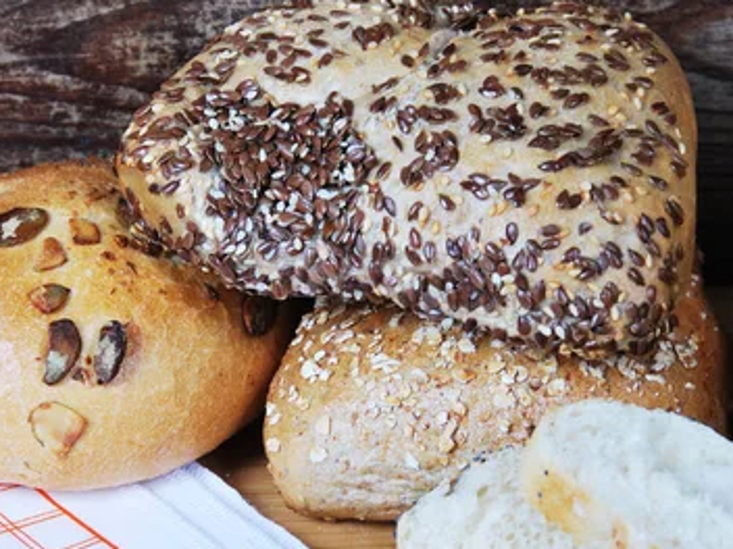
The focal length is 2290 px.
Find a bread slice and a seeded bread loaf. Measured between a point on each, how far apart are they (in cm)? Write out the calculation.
Bread slice: at (488, 541), depth ≈ 47.8 cm
Seeded bread loaf: at (432, 165), depth ≈ 50.1 cm
Offset in the image plane ≈ 8.2 cm
Depth offset = 50.1 − 47.8 = 2.3 cm
Straight-line distance = √(offset in the image plane² + depth offset²) = √(8.2² + 2.3²) = 8.5 cm
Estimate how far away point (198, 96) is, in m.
0.534
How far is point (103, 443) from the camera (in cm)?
53.1
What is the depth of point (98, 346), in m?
0.527
